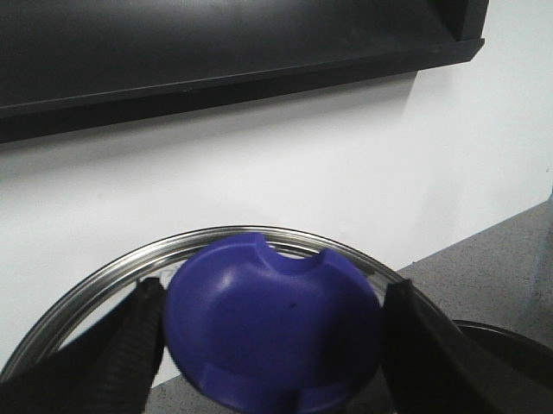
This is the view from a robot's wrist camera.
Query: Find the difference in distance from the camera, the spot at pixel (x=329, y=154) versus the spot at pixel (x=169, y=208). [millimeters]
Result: 88 mm
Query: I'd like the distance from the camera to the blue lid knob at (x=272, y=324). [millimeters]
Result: 124 mm
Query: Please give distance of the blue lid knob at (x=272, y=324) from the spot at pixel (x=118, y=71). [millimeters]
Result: 221 mm
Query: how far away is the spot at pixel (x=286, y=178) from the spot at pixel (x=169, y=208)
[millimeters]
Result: 130 mm
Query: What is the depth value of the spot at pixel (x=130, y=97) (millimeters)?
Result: 284 mm
